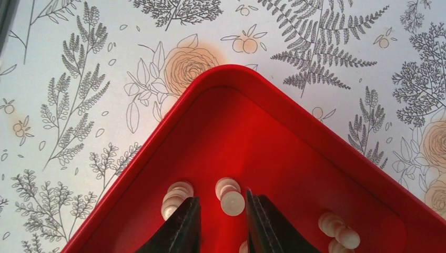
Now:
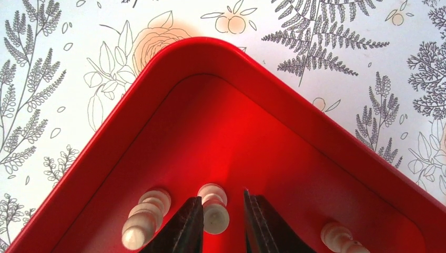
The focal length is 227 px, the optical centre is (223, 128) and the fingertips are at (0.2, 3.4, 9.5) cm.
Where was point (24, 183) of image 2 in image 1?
[74, 173]
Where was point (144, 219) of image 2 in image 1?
[178, 200]
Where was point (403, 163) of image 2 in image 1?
[388, 163]
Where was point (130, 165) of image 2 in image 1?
[161, 160]
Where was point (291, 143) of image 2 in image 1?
[294, 144]
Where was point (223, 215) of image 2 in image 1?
[239, 201]
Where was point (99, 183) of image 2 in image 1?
[136, 174]
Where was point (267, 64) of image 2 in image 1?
[274, 78]
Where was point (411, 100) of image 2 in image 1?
[395, 111]
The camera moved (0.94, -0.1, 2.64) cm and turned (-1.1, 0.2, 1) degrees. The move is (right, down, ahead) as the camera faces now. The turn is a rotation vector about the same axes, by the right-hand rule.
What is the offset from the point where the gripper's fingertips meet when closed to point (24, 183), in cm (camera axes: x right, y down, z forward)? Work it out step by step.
In image 1: (74, 173)
Lens distortion: small
With the camera's turn undone = (74, 173) rotated by (1.1, -0.2, -1) degrees = (74, 171)
Disparity in x = 74 - 24 = 50 px
Pixels from centre = 74 - 223 = -149 px
Depth = (focal length * move right - pixels from centre * move ahead) / disparity = (227 * 0.94 - (-149) * 2.64) / 50 = (213.38 - (-393.36)) / 50 = 606.74 / 50 = 12.1 cm
Right of the camera ≈ -10.8 cm
Down from the camera ≈ 3.0 cm
Offset = (right, down, depth) - fingertips = (-10.8, 3.0, 12.1) - (0.2, 3.4, 9.5) = (-11.0, -0.4, 2.6) cm
If I closed now, would that point be between the fingertips? no
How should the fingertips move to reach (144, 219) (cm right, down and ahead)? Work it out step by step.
In image 1: (178, 200)
Lens distortion: small
With the camera's turn undone = (178, 200) rotated by (1.1, -0.2, -1) degrees = (179, 196)
Disparity in x = 179 - 144 = 35 px
Pixels from centre = 179 - 223 = -44 px
Depth = (focal length * move right - pixels from centre * move ahead) / disparity = (227 * 0.94 - (-44) * 2.64) / 35 = (213.38 - (-116.16)) / 35 = 329.54 / 35 = 9.4 cm
Right of the camera = (x - centre x) * depth / focal length = (144 - 223) * 9.4 / 227 = -3.3 cm
Down from the camera = (y - centre y) * depth / focal length = (219 - 128) * 9.4 / 227 = 3.8 cm
Offset = (right, down, depth) - fingertips = (-3.3, 3.8, 9.4) - (0.2, 3.4, 9.5) = (-3.5, 0.4, -0.1) cm
If I closed now, would that point be between the fingertips? maybe
